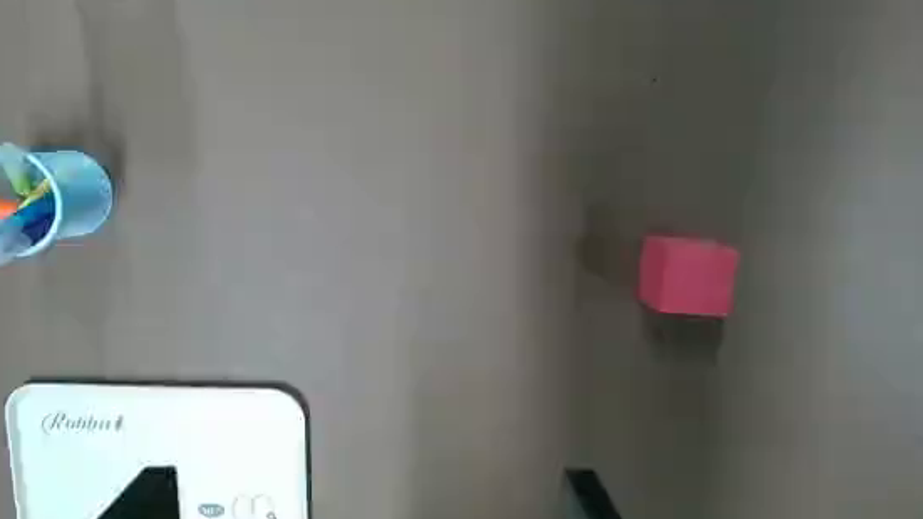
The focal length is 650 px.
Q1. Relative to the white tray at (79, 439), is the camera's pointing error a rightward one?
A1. yes

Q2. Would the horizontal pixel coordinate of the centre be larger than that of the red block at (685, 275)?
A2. no

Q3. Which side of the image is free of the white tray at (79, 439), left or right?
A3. right

